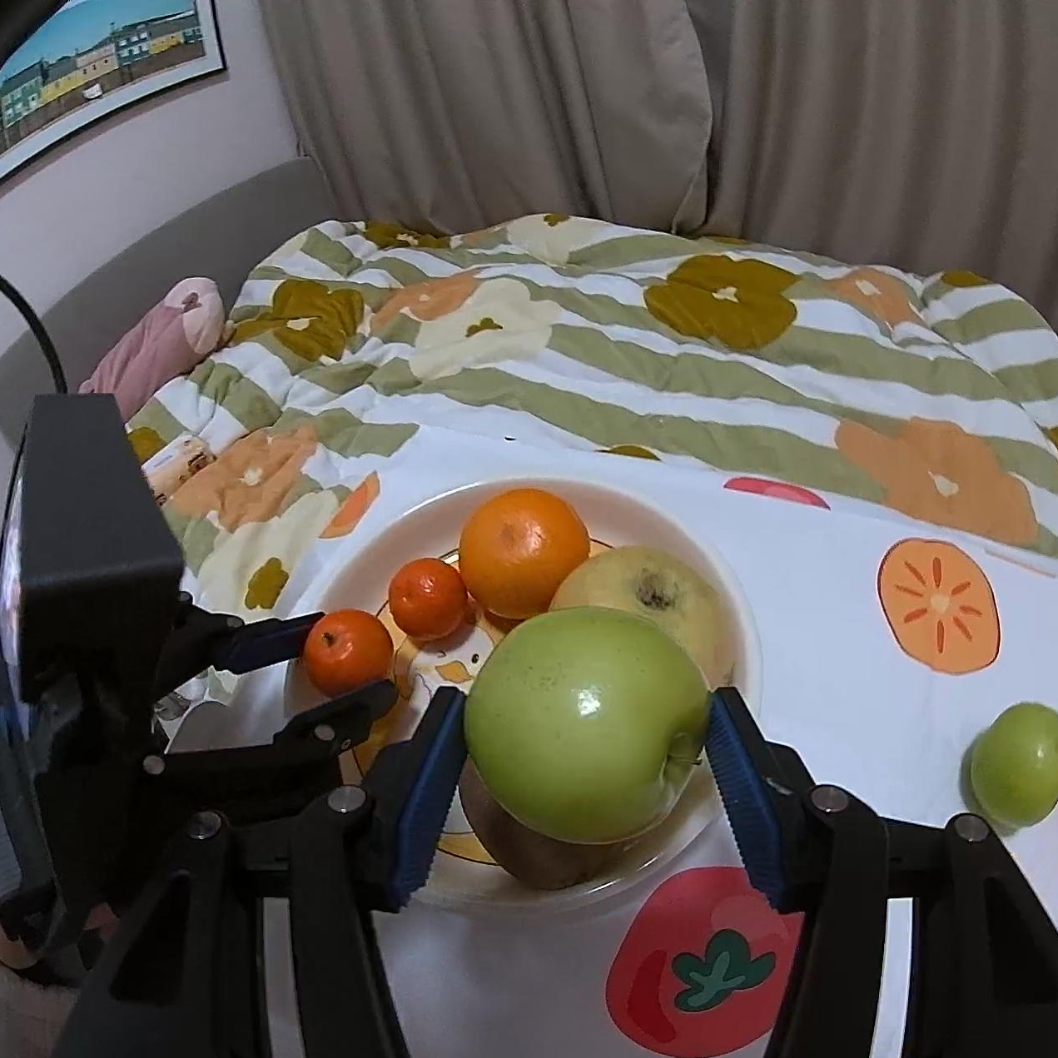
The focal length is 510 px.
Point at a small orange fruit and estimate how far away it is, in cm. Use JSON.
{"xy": [523, 543], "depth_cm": 20.8}
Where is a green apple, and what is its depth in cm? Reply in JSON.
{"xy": [588, 712], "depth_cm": 9.1}
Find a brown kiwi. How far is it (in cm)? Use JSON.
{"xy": [541, 861], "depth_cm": 14.2}
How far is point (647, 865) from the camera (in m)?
0.141
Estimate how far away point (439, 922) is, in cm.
16.1
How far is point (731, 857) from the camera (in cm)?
16.9
